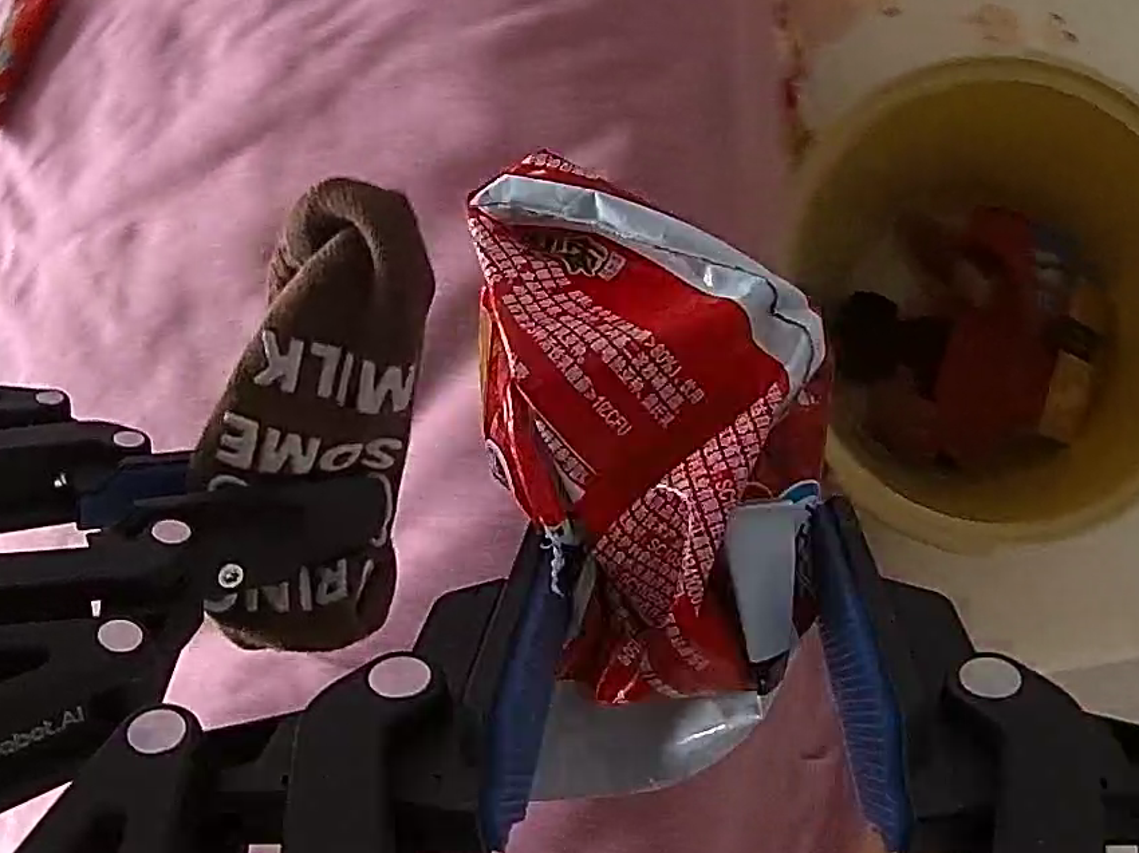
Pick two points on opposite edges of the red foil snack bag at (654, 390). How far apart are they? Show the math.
Physical span ≈ 7.1 cm
Endpoints: (641, 203), (676, 696)
Span in the image = √((676 − 641)² + (696 − 203)²) = 494 px
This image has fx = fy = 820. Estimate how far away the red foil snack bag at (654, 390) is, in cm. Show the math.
Depth = focal length × physical span / span in the image = 820 × 7.1 / 494 = 11.8 cm
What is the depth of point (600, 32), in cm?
25.8
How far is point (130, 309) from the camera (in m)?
0.279
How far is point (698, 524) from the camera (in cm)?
10.2
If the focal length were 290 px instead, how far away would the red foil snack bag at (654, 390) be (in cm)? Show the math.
Depth = focal length × physical span / span in the image = 290 × 7.1 / 494 = 4.2 cm
